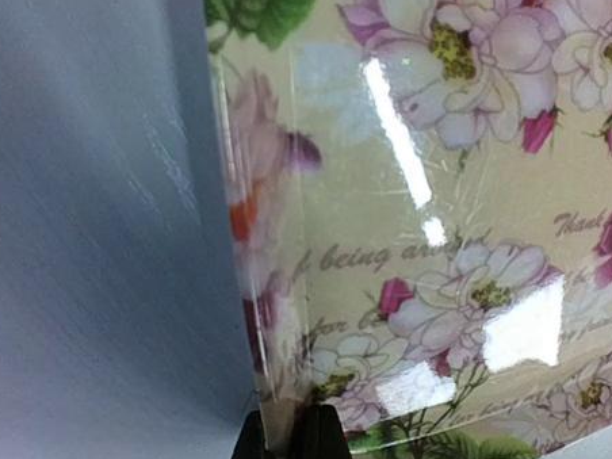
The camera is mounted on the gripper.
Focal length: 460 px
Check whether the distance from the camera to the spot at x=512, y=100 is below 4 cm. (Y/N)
N
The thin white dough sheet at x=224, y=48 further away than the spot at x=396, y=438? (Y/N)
thin white dough sheet not visible
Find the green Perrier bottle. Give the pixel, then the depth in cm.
not found
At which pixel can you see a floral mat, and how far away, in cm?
x=481, y=217, 8.2 cm
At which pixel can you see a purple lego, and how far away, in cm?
not visible
